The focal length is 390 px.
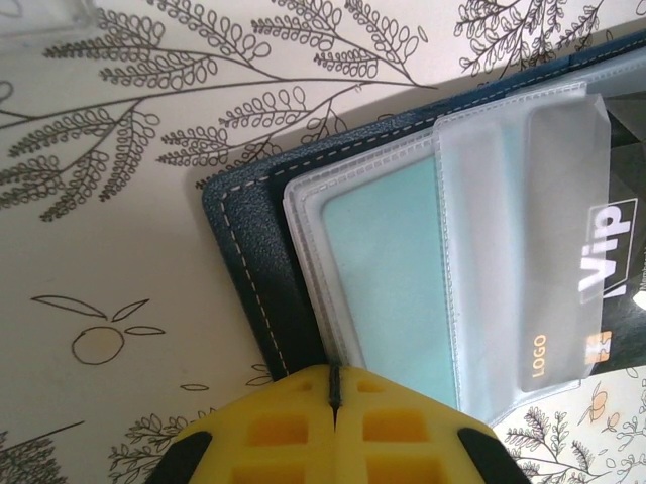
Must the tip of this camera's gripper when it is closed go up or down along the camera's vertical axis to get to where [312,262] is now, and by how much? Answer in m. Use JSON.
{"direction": "up", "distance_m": 0.030}

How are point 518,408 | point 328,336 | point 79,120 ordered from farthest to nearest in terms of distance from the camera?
point 518,408
point 328,336
point 79,120

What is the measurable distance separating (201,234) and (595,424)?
18.1 cm

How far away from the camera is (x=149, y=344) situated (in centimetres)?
7.8

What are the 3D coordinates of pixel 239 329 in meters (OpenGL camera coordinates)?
(-0.019, -0.019, -0.085)

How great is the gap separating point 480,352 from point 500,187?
45 mm

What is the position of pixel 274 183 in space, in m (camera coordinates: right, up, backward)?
(-0.010, 0.011, -0.075)

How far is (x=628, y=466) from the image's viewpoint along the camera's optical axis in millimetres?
189

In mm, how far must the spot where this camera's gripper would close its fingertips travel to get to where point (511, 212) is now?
62

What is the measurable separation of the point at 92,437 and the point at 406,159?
85 mm

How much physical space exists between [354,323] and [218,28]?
6.4cm

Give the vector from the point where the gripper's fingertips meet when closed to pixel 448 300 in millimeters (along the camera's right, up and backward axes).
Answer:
(28, 20, -3)

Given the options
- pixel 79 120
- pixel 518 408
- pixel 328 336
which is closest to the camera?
pixel 79 120

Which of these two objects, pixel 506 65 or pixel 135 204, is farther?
pixel 506 65

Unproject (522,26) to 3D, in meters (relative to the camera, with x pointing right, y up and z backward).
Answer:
(0.050, 0.055, -0.099)

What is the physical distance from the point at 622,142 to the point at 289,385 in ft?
0.333

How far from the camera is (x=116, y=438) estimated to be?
0.079 m

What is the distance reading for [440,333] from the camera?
0.323ft

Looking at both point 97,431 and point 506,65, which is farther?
point 506,65

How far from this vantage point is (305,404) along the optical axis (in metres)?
0.072

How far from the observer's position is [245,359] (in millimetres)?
87

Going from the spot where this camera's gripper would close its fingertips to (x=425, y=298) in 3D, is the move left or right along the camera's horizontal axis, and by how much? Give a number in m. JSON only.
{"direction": "right", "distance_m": 0.022}

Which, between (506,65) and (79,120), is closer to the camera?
(79,120)

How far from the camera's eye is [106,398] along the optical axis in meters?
0.076

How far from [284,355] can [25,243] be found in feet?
0.174

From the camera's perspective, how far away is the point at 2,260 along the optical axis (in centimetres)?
6.4

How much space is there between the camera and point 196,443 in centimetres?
6.1
